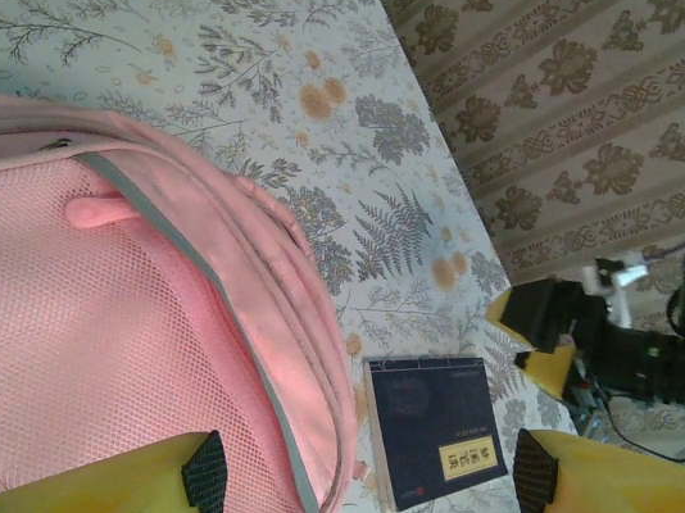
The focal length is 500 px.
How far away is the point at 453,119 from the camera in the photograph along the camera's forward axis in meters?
0.741

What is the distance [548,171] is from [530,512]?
0.659 m

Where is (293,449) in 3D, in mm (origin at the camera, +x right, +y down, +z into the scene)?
(-24, 95, 244)

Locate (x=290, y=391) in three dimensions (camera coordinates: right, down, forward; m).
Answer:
(-0.027, 0.071, 0.259)

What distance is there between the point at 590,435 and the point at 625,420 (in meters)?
0.057

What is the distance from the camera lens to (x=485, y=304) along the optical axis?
0.623m

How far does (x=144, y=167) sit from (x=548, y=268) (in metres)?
0.617

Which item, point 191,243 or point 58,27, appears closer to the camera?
point 191,243

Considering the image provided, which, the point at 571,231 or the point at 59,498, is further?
the point at 571,231

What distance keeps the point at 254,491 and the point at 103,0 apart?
1.239 ft

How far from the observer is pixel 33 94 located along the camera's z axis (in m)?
0.339

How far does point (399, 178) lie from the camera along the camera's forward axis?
0.581m

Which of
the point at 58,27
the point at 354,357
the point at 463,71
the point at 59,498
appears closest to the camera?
the point at 59,498

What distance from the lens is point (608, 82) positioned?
0.596 meters

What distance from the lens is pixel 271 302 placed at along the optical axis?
27.1 cm

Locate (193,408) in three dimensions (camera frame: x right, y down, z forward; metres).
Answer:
(-0.066, 0.068, 0.222)

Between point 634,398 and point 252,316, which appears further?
point 634,398

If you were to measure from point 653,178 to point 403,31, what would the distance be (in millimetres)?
406

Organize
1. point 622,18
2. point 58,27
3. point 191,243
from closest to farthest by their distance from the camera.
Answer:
point 191,243
point 58,27
point 622,18

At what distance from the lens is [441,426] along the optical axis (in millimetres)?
491

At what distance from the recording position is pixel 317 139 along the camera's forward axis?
0.509 meters

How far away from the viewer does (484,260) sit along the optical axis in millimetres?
651

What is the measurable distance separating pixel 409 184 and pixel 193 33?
279 mm
